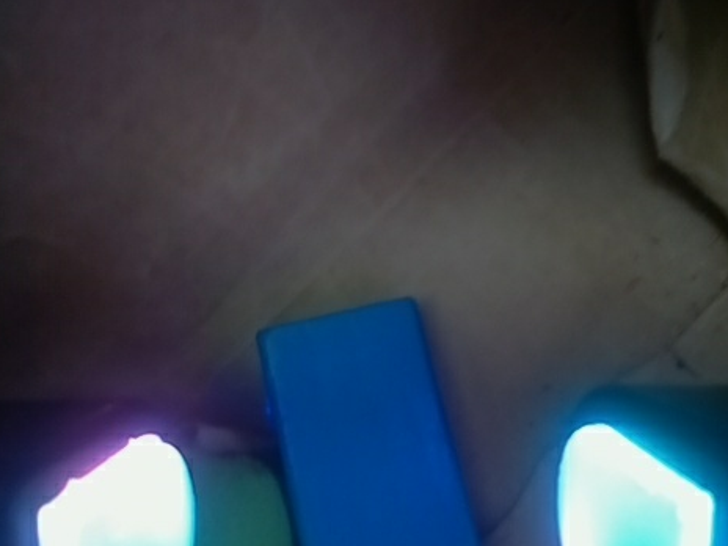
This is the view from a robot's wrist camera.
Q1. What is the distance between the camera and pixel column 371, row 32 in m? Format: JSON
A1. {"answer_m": 0.109}

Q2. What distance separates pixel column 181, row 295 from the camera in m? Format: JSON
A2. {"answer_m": 0.109}

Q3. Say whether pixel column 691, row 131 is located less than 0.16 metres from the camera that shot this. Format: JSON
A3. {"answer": true}

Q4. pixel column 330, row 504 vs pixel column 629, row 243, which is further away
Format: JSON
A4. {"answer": "pixel column 629, row 243"}

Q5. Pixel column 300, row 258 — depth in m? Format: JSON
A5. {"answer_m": 0.111}

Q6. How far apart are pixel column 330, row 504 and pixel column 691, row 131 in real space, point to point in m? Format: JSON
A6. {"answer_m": 0.102}

